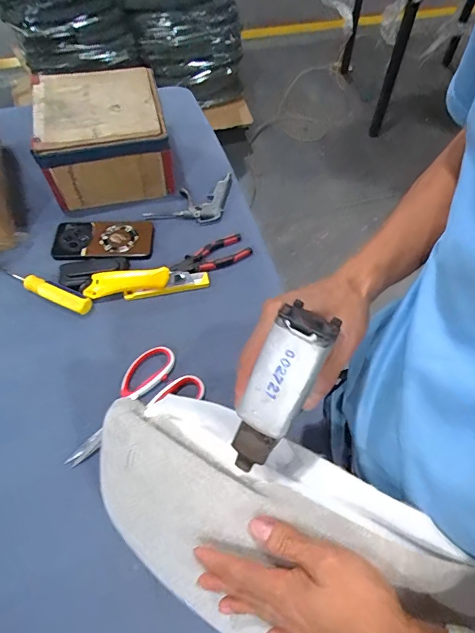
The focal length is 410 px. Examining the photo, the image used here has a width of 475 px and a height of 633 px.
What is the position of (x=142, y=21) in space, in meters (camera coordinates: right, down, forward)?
(-0.357, -1.107, 1.546)

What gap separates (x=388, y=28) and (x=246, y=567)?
6.572ft

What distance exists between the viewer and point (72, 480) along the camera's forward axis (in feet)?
1.626

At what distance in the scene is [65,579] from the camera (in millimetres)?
442

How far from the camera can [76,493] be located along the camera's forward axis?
48.5 cm

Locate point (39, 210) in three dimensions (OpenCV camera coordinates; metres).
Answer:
(-0.348, -0.186, 0.723)

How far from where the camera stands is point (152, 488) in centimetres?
37.4

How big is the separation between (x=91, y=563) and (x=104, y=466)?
12.6cm

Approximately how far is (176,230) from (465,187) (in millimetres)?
533

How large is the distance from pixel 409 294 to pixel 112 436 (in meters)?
0.302

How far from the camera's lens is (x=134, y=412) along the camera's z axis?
379mm

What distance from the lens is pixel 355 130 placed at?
202.0cm

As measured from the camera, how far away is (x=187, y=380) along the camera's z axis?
0.576 m

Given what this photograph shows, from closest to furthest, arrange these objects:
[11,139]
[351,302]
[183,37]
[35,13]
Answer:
[351,302] < [11,139] < [35,13] < [183,37]

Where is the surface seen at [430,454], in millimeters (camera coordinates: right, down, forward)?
(134, 96, 286)

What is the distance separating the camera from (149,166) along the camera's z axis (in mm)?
715

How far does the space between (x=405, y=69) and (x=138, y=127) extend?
1.694m

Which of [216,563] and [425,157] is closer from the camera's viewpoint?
[216,563]

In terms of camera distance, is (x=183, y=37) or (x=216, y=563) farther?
(x=183, y=37)

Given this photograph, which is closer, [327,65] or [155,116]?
[155,116]

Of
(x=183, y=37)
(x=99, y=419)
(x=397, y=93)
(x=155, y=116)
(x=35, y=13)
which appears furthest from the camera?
(x=397, y=93)

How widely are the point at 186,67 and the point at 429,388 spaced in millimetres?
1990

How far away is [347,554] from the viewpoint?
28.1 cm
